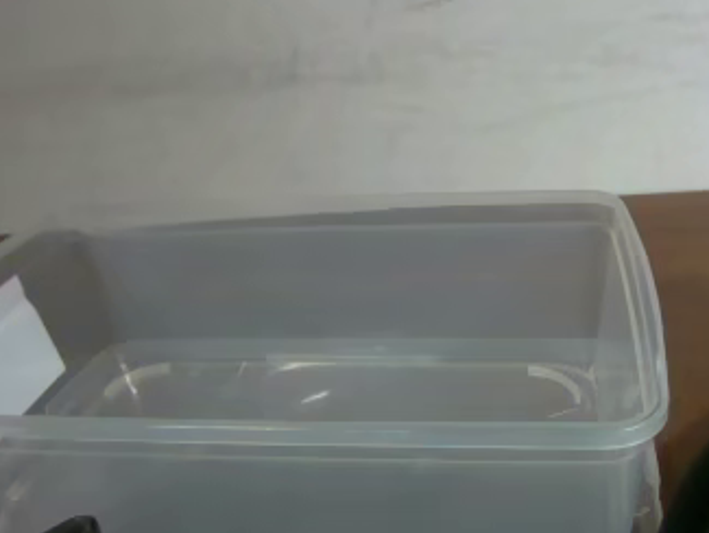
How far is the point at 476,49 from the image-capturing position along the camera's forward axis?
22.34 inches

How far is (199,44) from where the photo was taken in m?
0.60

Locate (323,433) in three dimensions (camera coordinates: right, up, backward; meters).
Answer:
(-0.009, -0.053, -0.226)

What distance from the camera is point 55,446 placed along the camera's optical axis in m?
0.25

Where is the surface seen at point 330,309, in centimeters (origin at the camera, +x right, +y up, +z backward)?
(-1.3, -2.6, -42.7)

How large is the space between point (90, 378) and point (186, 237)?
106mm

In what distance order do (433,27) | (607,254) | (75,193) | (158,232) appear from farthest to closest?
(75,193) > (433,27) > (158,232) > (607,254)

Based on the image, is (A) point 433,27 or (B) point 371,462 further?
(A) point 433,27

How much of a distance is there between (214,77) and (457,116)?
20.3 cm

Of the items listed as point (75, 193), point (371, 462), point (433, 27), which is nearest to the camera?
point (371, 462)

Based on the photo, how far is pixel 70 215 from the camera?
699 mm

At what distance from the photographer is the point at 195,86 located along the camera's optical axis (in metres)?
0.62

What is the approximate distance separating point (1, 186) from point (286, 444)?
0.57 meters

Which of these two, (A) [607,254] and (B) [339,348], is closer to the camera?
(A) [607,254]

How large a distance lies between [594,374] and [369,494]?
0.626 ft

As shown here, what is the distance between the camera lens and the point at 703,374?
1.219 feet

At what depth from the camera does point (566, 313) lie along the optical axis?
0.39 m

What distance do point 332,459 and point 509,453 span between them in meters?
0.06

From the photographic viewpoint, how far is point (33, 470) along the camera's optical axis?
0.28 meters

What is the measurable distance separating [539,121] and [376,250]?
0.26 meters

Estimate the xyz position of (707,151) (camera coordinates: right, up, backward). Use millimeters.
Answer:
(300, 98, -570)

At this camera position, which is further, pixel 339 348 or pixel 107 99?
pixel 107 99

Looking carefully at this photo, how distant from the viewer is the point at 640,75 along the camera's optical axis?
21.76 inches
